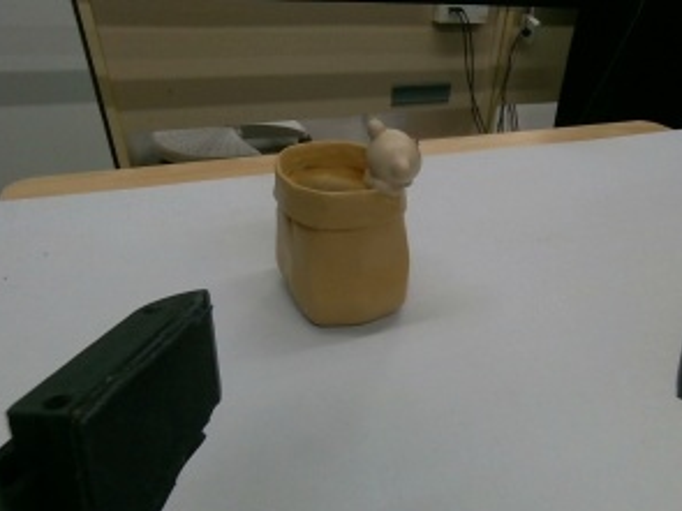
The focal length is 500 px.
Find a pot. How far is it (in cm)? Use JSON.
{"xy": [345, 232], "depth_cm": 24.8}
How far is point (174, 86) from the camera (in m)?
1.283
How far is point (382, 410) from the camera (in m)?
0.231
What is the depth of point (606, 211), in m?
0.421
